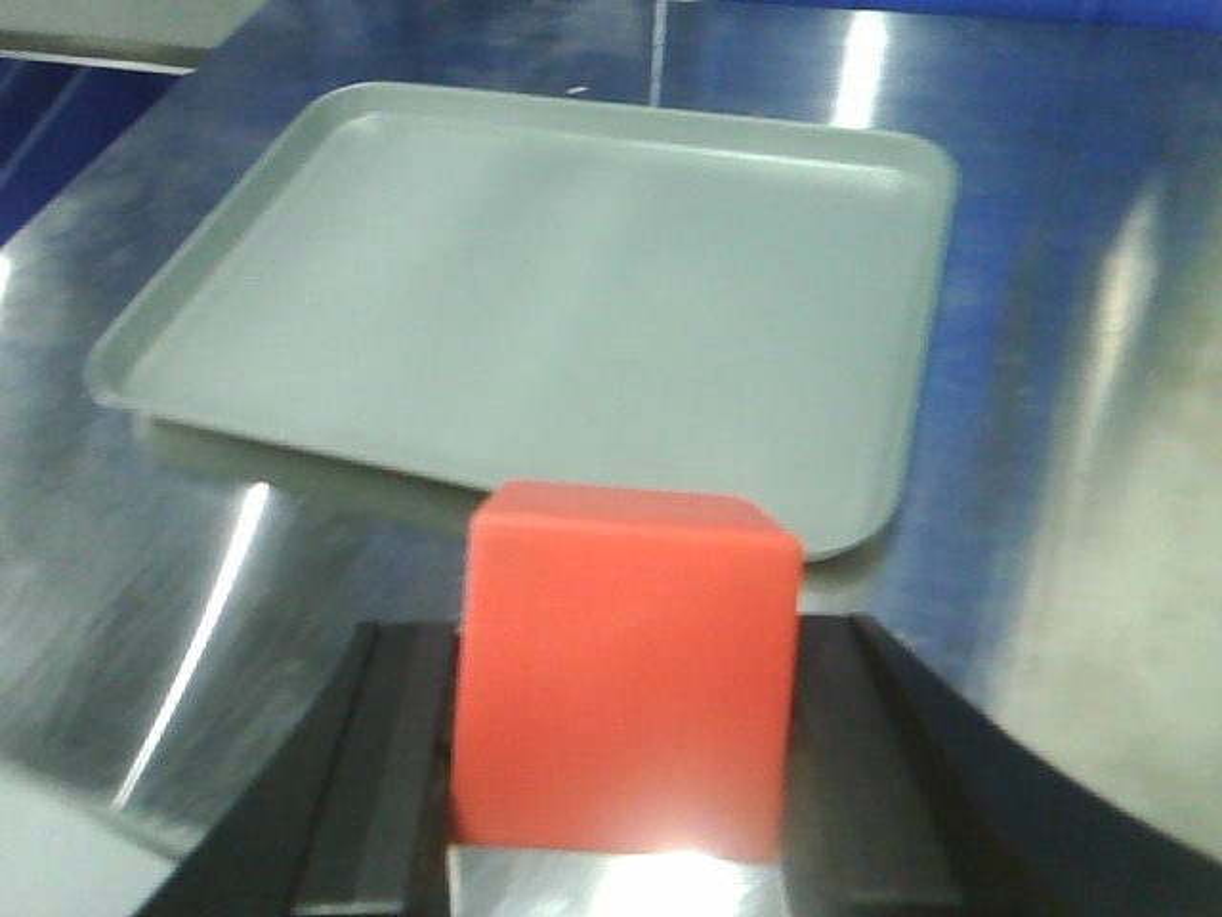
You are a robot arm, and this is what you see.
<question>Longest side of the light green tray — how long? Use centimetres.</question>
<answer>32.3 centimeters</answer>
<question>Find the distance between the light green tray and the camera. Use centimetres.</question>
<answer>41.9 centimeters</answer>
